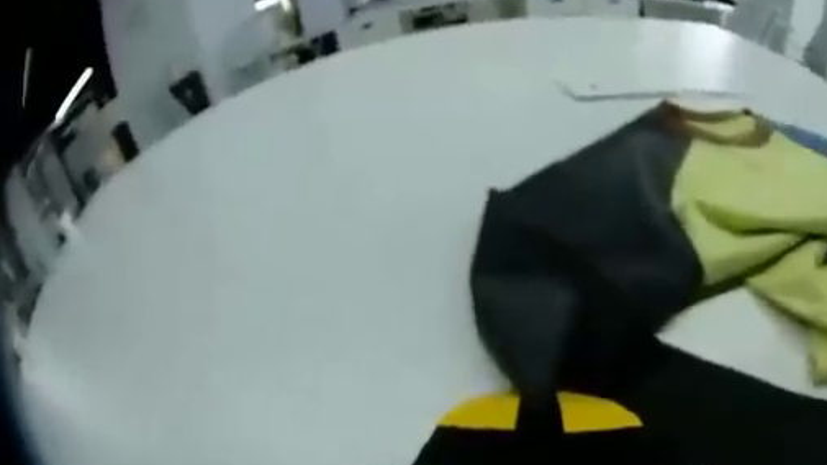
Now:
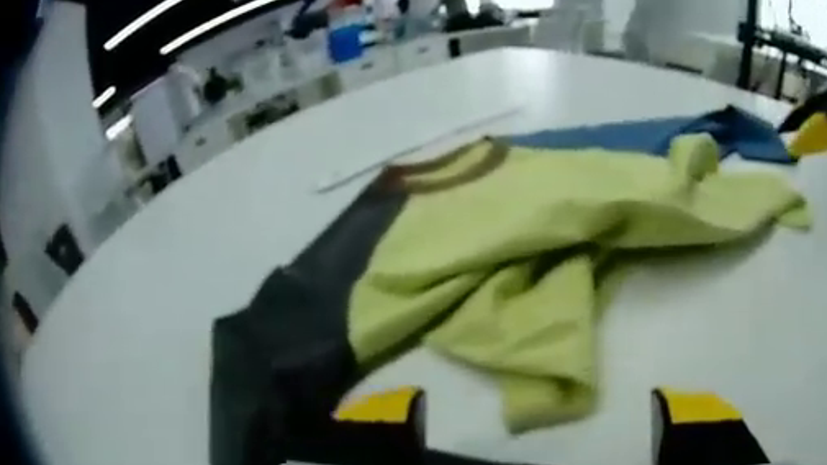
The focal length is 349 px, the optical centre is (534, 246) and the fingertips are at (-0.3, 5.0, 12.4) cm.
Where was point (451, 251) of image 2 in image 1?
[776, 207]
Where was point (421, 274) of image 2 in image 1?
[751, 219]
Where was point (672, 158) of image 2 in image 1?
out of view
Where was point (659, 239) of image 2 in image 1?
out of view
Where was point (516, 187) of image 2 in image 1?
[793, 170]
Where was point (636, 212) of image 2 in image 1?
out of view
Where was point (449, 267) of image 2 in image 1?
[779, 221]
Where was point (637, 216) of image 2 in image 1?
out of view
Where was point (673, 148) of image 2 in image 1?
out of view
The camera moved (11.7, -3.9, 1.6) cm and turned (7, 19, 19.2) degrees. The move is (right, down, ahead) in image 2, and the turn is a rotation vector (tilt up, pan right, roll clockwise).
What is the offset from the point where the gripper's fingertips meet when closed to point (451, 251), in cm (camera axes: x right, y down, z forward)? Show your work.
Same point in image 1: (776, 207)
Lens distortion: too large to triangulate
Estimated depth ≈ 21.2 cm
Right of the camera ≈ -5.2 cm
Down from the camera ≈ 0.3 cm
From the fingertips = (right, down, depth) − fingertips = (-5.2, 0.3, 21.2) − (-0.3, 5.0, 12.4) = (-4.9, -4.7, 8.8) cm
Between the fingers? no
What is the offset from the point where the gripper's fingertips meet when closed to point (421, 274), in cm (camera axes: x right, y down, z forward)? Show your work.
Same point in image 1: (751, 219)
Lens distortion: too large to triangulate
Estimated depth ≈ 18.7 cm
Right of the camera ≈ -6.3 cm
Down from the camera ≈ 1.5 cm
From the fingertips = (right, down, depth) − fingertips = (-6.3, 1.5, 18.7) − (-0.3, 5.0, 12.4) = (-6.0, -3.5, 6.3) cm
Between the fingers? no
